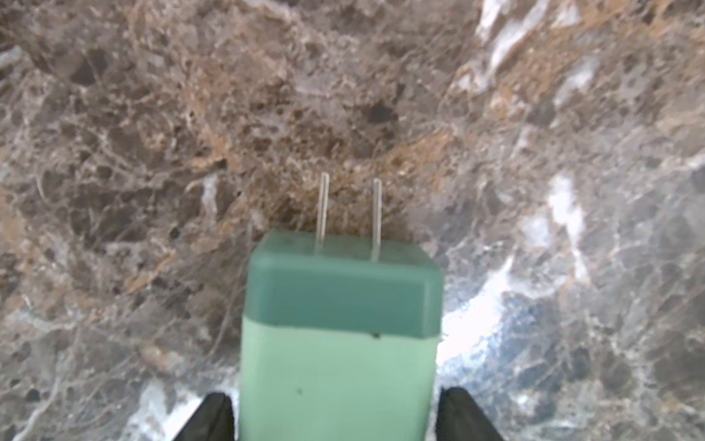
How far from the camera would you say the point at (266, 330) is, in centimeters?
8 cm

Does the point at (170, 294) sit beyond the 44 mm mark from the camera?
yes

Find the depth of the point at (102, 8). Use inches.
4 in

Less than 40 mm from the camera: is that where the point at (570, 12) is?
no

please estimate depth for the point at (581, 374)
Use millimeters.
120 mm

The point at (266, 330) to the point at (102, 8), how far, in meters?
0.08 m

